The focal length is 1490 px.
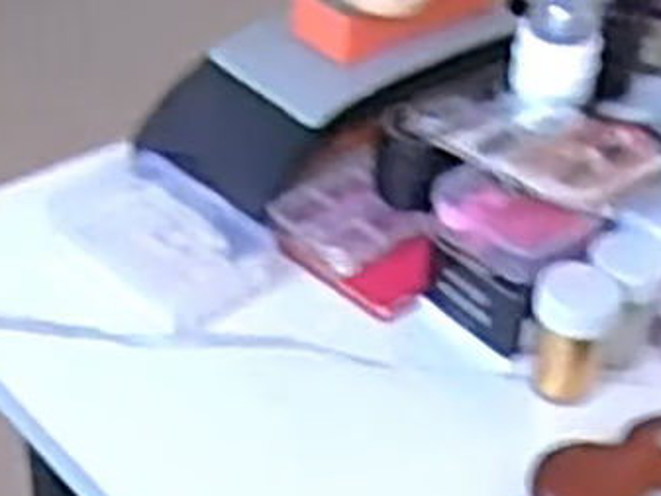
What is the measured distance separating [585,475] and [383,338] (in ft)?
0.360

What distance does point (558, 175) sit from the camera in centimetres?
55.1

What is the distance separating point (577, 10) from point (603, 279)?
4.83 inches

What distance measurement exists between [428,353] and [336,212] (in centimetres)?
7.4

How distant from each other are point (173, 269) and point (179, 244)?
0.014m

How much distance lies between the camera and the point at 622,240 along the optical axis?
575mm

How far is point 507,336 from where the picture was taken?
579 millimetres

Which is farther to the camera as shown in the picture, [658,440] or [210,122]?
[210,122]

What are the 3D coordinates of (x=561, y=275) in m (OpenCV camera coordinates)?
(0.086, 0.010, 0.555)

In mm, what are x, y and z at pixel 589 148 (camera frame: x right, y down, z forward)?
(99, -38, 570)

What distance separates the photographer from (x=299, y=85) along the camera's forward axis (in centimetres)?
64.4

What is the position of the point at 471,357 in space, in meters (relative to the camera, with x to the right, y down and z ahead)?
(0.057, 0.044, 0.597)

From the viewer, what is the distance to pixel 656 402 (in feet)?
1.859

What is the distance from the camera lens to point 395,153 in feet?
2.038

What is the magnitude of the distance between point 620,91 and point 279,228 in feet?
0.544

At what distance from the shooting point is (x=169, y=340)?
58.7 centimetres

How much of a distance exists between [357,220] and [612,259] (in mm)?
114

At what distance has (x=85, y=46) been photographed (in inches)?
92.26

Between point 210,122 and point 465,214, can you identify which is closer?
point 465,214

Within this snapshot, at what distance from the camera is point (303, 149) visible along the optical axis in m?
0.629
